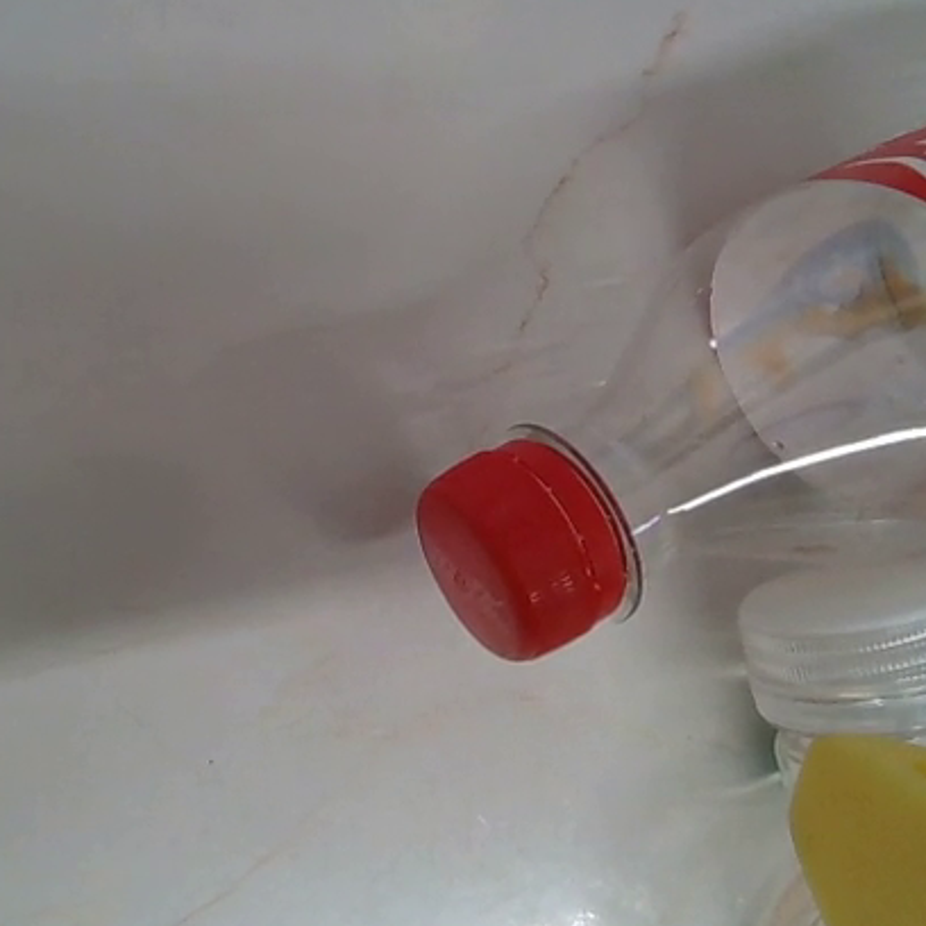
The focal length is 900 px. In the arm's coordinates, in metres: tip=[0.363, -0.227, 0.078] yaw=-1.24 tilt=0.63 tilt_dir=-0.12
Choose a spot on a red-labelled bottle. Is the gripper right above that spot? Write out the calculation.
Red-labelled bottle: pixel (827, 393)
Going straight down, the gripper lands at: (242, 698)
Offset right in the image ≈ 0.086 m
Offset up in the image ≈ 0.048 m
Image right, in the arm's axes = (cos(yaw), sin(yaw)) = (cos(-1.24), sin(-1.24)) = (0.325, -0.946)
Image up, in the arm's axes = (-sin(yaw), cos(yaw)) = (0.946, 0.325)
Move = offset right · image right + offset up · image up = 0.086 · (0.325, -0.946) + 0.048 · (0.946, 0.325) = (0.073, -0.066) m
Goal = tip + move = (0.363, -0.227) + (0.073, -0.066) = (0.436, -0.293) m
Length of the move = √(0.073² + (-0.066)²) = 0.098 m
Lined up (within 0.02 m)? 0.098 ≥ 0.02, so no
